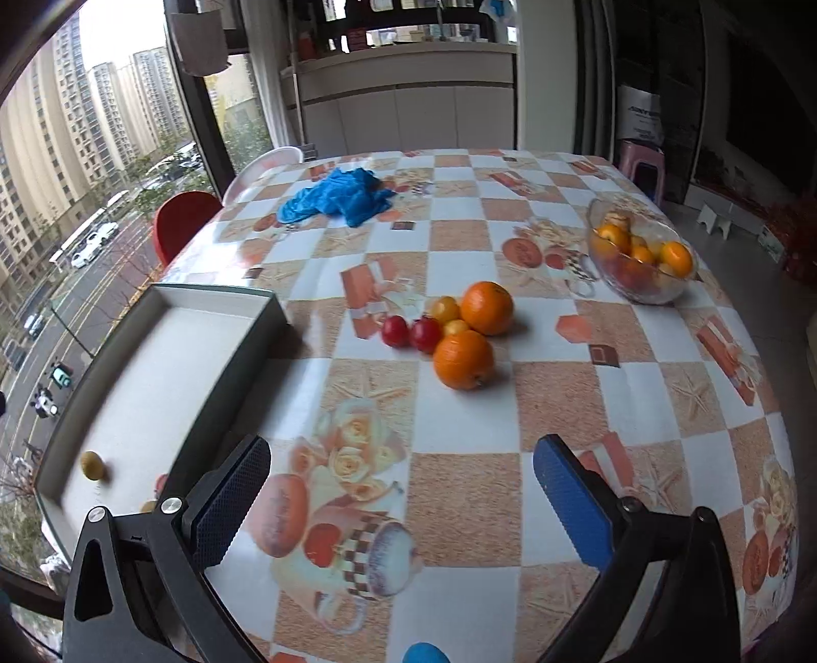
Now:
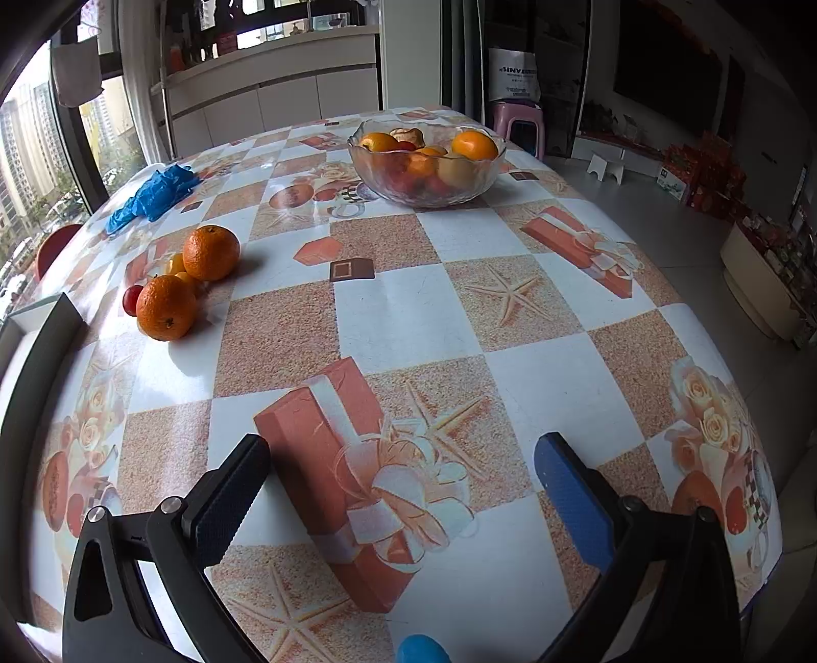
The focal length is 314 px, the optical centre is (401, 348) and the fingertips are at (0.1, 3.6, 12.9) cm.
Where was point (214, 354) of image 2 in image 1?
[512, 411]
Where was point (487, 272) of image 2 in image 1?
[682, 374]
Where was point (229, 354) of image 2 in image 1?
[528, 414]
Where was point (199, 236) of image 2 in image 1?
[485, 293]
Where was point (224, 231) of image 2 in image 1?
[507, 293]
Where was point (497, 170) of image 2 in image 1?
[688, 281]
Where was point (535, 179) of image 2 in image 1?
[701, 281]
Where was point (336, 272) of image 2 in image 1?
[594, 355]
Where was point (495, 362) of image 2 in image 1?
[685, 446]
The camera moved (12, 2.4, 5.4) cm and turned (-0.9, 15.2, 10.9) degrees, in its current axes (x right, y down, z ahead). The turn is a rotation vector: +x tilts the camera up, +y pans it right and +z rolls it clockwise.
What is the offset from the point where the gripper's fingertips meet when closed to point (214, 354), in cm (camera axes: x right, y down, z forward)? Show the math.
Same point in image 1: (512, 411)
Lens distortion: too large to triangulate
Estimated depth ≈ 14.1 cm
Right of the camera ≈ -9.6 cm
Down from the camera ≈ 0.3 cm
Offset = (right, down, depth) - fingertips = (-9.6, 0.3, 14.1) - (0.1, 3.6, 12.9) = (-9.7, -3.3, 1.2) cm
Is that point where the fingertips would close? no
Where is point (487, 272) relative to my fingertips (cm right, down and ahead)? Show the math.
Same point in image 1: (682, 374)
Lens distortion: too large to triangulate
Estimated depth ≈ 17.2 cm
Right of the camera ≈ 5.0 cm
Down from the camera ≈ -4.4 cm
Offset = (right, down, depth) - fingertips = (5.0, -4.4, 17.2) - (0.1, 3.6, 12.9) = (4.9, -8.0, 4.3) cm
Is that point where the fingertips would close? no
